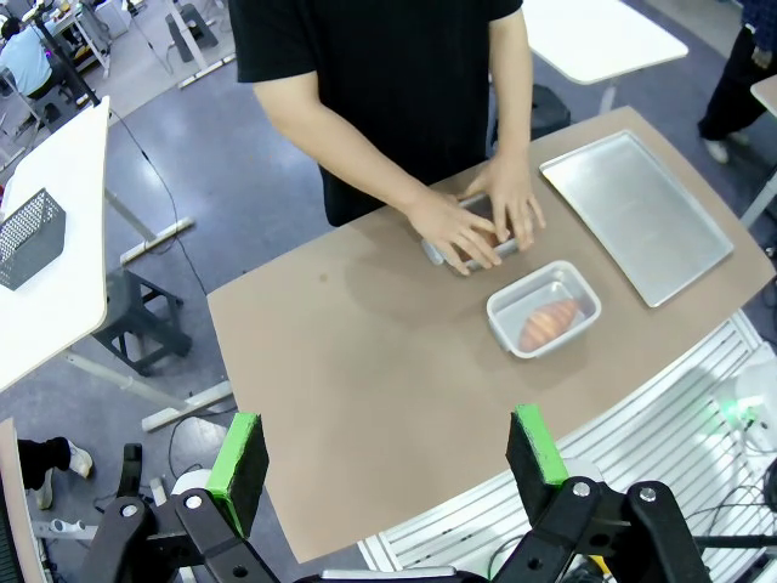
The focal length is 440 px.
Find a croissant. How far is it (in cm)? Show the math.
Pixel: (549, 321)
Edge pixels: (537, 308), (555, 337)
Apparent size = √((555 - 537)² + (337 - 308)²) = 34 px
Real size ≈ 6.1 cm
Distance = focal length × real size / apparent size = 440 × 6.1 / 34 = 78.9 cm
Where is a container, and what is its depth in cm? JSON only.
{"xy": [556, 282], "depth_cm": 80.9}
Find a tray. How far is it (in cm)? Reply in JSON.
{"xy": [657, 231], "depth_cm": 83.4}
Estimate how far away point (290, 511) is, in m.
0.71
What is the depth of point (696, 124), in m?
2.06
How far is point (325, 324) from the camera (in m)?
0.85
